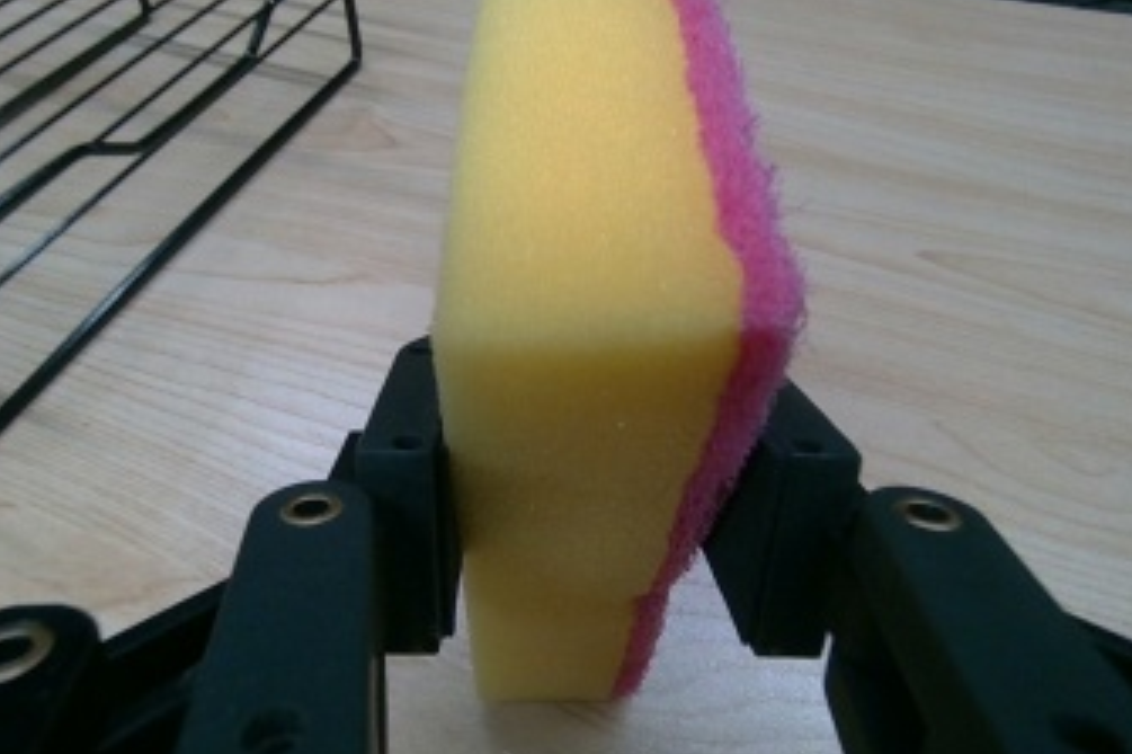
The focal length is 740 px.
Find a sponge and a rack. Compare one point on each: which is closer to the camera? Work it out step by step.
Sponge: at (620, 316), depth ≈ 6.2 cm
Rack: at (82, 113), depth ≈ 27.4 cm
Depths: 6.2 < 27.4
Closer: sponge
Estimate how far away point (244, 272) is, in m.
0.221
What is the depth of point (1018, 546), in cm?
16.4
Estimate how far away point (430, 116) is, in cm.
26.7
